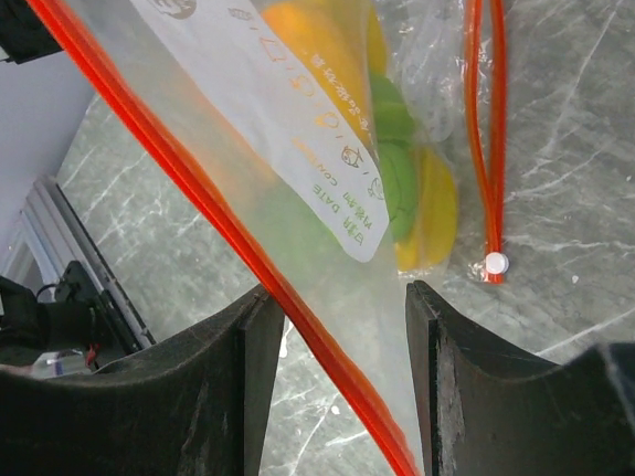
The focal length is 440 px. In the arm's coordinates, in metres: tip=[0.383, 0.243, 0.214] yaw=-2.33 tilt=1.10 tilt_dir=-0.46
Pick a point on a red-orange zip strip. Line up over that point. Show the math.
Red-orange zip strip: at (491, 179)
Spot straight below the gripper: (497, 289)
Error right in the image ≈ -0.001 m
Error up in the image ≈ 0.083 m
Image right, in the arm's axes = (cos(yaw), sin(yaw)) = (cos(-2.33), sin(-2.33)) = (-0.688, -0.725)
Image up, in the arm's axes = (-sin(yaw), cos(yaw)) = (0.725, -0.688)
Move = error right * image right + error up * image up = -0.001 * (-0.688, -0.725) + 0.083 * (0.725, -0.688) = (0.061, -0.056) m
New position = tip + move = (0.383, 0.243) + (0.061, -0.056) = (0.444, 0.187) m
Distance to move = sqrt(0.061^2 + (-0.056)^2) = 0.083 m
Lined up before moving (within 0.02 m)? 0.083 >= 0.02, so no
